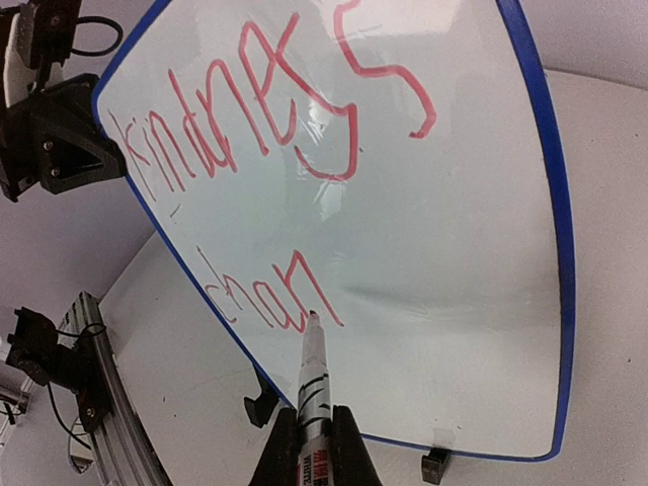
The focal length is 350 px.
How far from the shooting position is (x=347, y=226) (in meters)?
0.132

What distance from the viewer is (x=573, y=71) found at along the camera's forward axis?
38.0 centimetres

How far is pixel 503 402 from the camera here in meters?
0.147

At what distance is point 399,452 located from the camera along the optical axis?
23.2 centimetres

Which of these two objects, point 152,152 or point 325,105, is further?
point 152,152

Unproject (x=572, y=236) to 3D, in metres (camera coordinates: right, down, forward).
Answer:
(0.080, -0.003, 0.089)

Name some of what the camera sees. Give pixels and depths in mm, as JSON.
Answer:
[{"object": "red marker", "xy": [312, 365], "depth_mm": 113}, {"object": "whiteboard", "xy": [446, 304], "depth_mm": 131}]

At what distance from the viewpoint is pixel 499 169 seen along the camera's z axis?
0.091 m

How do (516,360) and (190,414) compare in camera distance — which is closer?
(516,360)

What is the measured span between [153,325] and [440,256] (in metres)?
0.459

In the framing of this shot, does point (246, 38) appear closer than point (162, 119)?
Yes

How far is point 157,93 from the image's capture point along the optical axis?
13.7 centimetres

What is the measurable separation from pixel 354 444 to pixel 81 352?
586 mm

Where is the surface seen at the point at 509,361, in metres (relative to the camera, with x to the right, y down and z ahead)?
(0.084, 0.051, 0.130)

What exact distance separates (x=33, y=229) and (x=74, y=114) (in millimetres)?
469

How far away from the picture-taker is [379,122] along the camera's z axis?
0.332 ft

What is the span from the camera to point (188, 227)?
0.186 meters

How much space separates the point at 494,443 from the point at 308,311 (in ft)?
0.470
